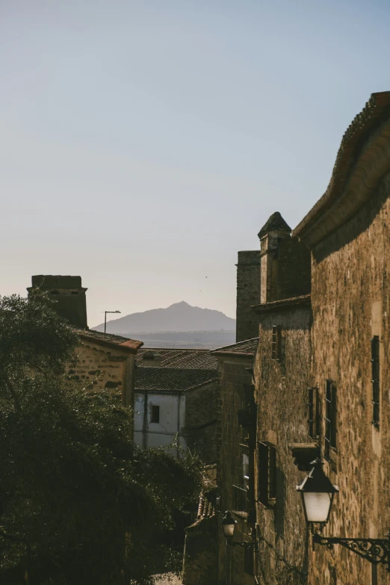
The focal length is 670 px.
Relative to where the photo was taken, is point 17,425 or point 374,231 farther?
point 17,425

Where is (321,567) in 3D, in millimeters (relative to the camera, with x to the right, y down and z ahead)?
(1707, 3705, 8984)

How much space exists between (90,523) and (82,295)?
12.1 m

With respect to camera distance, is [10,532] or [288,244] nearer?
[10,532]

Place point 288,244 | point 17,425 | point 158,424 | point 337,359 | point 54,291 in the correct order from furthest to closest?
point 158,424 > point 54,291 > point 288,244 > point 17,425 > point 337,359

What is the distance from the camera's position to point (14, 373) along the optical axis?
1360 centimetres

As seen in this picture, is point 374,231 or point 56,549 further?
point 56,549

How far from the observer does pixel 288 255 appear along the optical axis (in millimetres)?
15227

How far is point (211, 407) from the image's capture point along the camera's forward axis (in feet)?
136

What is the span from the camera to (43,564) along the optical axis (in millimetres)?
11906

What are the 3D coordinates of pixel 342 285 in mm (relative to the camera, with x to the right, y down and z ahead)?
(1828, -83, 8258)

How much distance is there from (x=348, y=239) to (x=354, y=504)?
3038 millimetres

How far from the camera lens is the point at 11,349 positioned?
12.7 meters

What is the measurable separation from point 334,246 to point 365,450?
2965mm

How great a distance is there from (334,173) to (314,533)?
374 cm

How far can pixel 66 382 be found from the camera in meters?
16.2

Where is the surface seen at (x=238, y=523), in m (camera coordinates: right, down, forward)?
(1.31, 6.91, 19.95)

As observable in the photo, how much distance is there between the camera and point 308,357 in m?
10.6

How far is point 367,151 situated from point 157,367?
4209 cm

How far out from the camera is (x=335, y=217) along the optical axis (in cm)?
840

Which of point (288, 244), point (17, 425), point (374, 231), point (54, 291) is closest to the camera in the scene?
point (374, 231)

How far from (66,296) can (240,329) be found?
10011mm

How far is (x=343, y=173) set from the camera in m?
7.06
